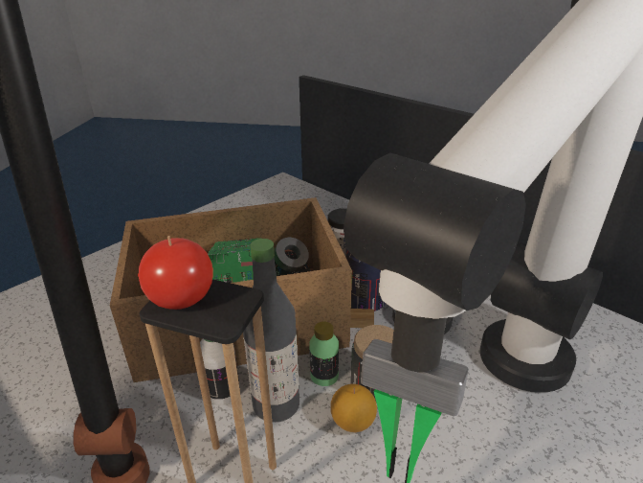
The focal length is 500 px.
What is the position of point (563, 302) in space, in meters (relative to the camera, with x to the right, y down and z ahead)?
(0.338, 0.085, 0.723)

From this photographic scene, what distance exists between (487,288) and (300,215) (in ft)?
1.985

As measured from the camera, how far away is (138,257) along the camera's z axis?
3.133 feet

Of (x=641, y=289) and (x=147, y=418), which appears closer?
(x=147, y=418)

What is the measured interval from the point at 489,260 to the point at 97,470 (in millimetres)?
578

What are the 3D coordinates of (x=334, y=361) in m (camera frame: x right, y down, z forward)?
(0.020, 0.192, 0.799)

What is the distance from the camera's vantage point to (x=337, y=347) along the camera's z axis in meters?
0.792

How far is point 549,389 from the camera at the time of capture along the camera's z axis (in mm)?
807

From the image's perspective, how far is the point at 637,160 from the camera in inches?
36.62

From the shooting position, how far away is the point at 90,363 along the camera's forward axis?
0.559 m

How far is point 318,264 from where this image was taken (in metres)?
1.025

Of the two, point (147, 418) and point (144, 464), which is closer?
point (144, 464)

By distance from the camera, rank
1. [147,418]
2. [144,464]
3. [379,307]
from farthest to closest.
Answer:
1. [379,307]
2. [147,418]
3. [144,464]

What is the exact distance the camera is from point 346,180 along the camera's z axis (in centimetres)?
147.8

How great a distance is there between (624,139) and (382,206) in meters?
0.395

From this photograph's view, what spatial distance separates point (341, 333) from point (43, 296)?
64.4cm

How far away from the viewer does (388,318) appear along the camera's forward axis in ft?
3.153
